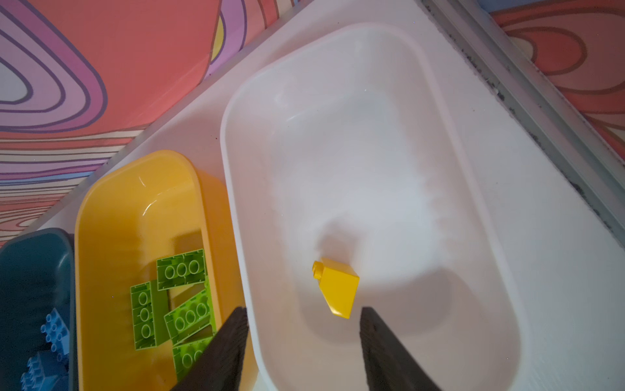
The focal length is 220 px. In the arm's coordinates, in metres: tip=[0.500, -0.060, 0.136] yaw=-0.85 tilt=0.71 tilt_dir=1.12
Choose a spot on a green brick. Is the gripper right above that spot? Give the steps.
Green brick: at (148, 299)
Spot straight below the gripper: (332, 280)
Offset right in the picture ≈ -0.210 m
Offset up in the picture ≈ -0.031 m
Picture right, in the arm's axes = (cos(yaw), sin(yaw)) = (cos(-0.85), sin(-0.85)) = (0.660, -0.751)
Picture up, in the arm's axes = (-sin(yaw), cos(yaw)) = (0.751, 0.660)
Move = offset right × picture right + offset up × picture up = -0.210 × (0.660, -0.751) + (-0.031) × (0.751, 0.660) = (-0.162, 0.137) m
New position = tip + move = (0.500, -0.060) + (-0.162, 0.137) = (0.338, 0.077) m
Length of the move = √((-0.162)² + 0.137²) = 0.212 m
Lined up (within 0.02 m)? 0.212 ≥ 0.02, so no
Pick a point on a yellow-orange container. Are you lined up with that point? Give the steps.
Yellow-orange container: at (155, 210)
Spot straight below the gripper: (332, 280)
Offset right in the picture ≈ -0.229 m
Offset up in the picture ≈ 0.064 m
Picture right, in the arm's axes = (cos(yaw), sin(yaw)) = (cos(-0.85), sin(-0.85)) = (0.660, -0.751)
Picture up, in the arm's axes = (-sin(yaw), cos(yaw)) = (0.751, 0.660)
Move = offset right × picture right + offset up × picture up = -0.229 × (0.660, -0.751) + 0.064 × (0.751, 0.660) = (-0.103, 0.214) m
New position = tip + move = (0.500, -0.060) + (-0.103, 0.214) = (0.397, 0.154) m
Length of the move = √((-0.103)² + 0.214²) = 0.237 m
Lined up (within 0.02 m)? 0.237 ≥ 0.02, so no
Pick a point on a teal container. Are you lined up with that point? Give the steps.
Teal container: at (48, 277)
Spot straight below the gripper: (332, 280)
Offset right in the picture ≈ -0.410 m
Offset up in the picture ≈ -0.020 m
Picture right, in the arm's axes = (cos(yaw), sin(yaw)) = (cos(-0.85), sin(-0.85)) = (0.660, -0.751)
Picture up, in the arm's axes = (-sin(yaw), cos(yaw)) = (0.751, 0.660)
Move = offset right × picture right + offset up × picture up = -0.410 × (0.660, -0.751) + (-0.020) × (0.751, 0.660) = (-0.286, 0.295) m
New position = tip + move = (0.500, -0.060) + (-0.286, 0.295) = (0.214, 0.235) m
Length of the move = √((-0.286)² + 0.295²) = 0.411 m
Lined up (within 0.02 m)? 0.411 ≥ 0.02, so no
